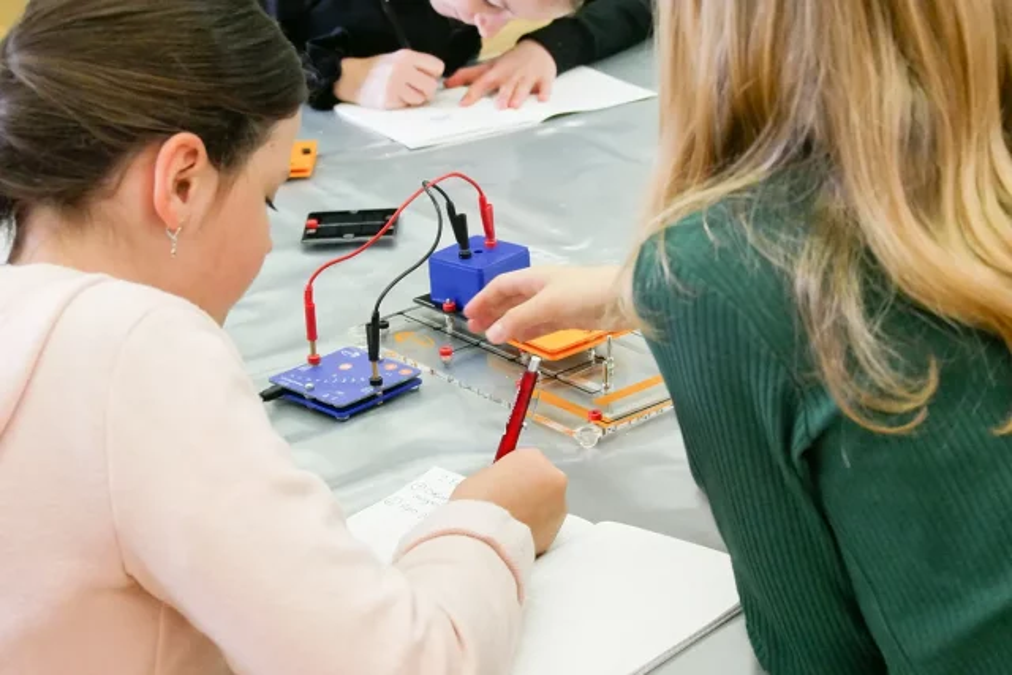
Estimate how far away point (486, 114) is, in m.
2.876
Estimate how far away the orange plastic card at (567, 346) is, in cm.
217.0
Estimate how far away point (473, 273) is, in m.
2.262
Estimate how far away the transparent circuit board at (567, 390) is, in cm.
217.7
